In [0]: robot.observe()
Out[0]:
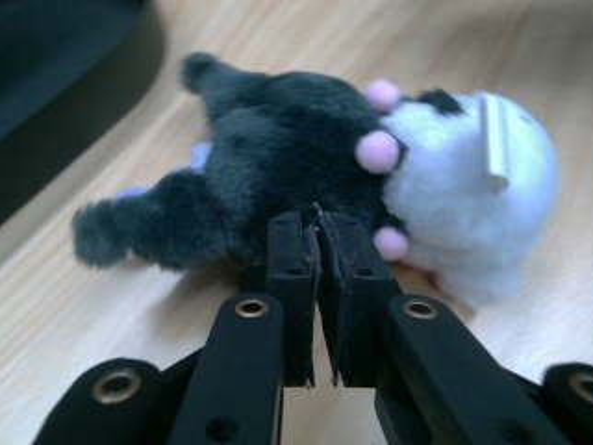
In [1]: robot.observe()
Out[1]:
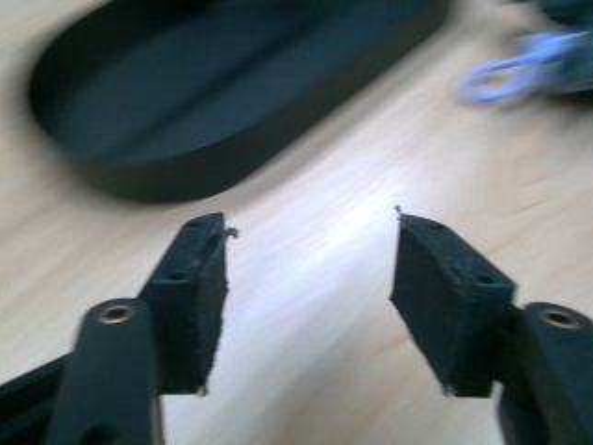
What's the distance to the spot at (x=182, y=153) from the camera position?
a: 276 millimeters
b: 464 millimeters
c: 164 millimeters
c
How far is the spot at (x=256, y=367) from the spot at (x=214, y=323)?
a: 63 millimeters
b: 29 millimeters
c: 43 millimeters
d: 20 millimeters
a
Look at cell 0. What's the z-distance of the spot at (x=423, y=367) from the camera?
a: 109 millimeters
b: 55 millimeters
b
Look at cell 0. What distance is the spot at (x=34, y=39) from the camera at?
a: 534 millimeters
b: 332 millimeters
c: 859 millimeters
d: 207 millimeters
d
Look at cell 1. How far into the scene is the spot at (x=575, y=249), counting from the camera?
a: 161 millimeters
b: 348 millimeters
a
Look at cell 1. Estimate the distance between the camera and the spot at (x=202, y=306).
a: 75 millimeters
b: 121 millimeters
a
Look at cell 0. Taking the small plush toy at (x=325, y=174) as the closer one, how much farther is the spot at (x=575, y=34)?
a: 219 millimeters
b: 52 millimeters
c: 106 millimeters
c
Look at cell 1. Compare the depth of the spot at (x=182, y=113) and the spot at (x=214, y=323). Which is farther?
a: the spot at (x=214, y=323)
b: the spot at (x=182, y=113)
b
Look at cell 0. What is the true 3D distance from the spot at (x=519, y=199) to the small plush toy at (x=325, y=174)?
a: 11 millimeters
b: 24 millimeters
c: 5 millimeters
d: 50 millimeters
d
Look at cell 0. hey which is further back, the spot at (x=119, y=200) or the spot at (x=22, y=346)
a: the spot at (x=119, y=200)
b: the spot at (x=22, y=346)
b
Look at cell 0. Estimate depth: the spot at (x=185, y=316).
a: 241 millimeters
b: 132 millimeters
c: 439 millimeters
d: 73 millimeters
b
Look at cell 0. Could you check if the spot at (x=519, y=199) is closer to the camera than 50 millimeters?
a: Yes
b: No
b
